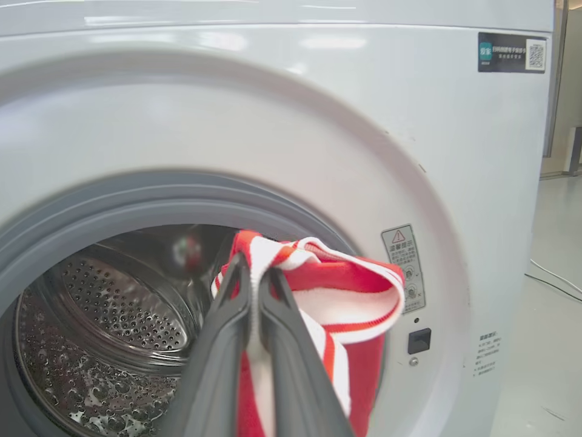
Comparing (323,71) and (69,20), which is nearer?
(69,20)

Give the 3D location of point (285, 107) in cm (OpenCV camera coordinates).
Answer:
(-0.4, -6.4, 17.5)

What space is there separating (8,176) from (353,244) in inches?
8.32

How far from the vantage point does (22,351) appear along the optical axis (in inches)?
8.88

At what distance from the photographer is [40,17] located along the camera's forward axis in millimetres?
123

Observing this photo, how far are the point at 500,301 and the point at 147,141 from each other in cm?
29.8

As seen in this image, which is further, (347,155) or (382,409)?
(382,409)

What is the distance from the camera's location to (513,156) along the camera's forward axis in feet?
0.749

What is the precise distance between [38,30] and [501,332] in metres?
0.387

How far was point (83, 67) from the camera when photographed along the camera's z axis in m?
0.135

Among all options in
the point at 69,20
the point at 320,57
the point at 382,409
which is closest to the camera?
the point at 69,20

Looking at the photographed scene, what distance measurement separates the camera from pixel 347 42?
0.174 metres

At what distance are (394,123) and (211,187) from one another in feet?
0.390

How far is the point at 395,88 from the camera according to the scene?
0.616ft

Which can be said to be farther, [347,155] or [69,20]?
[347,155]

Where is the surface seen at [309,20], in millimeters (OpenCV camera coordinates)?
(10, -107, 166)

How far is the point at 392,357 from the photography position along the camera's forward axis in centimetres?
25.5

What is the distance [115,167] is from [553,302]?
1.515m

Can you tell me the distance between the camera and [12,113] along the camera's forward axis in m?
0.130

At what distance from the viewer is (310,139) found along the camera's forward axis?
0.186 meters

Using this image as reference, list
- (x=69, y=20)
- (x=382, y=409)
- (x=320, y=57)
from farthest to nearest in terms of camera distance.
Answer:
(x=382, y=409)
(x=320, y=57)
(x=69, y=20)

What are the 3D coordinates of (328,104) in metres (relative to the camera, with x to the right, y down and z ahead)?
(0.022, -0.067, 0.180)

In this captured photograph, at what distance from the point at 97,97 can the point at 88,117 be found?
1.1cm
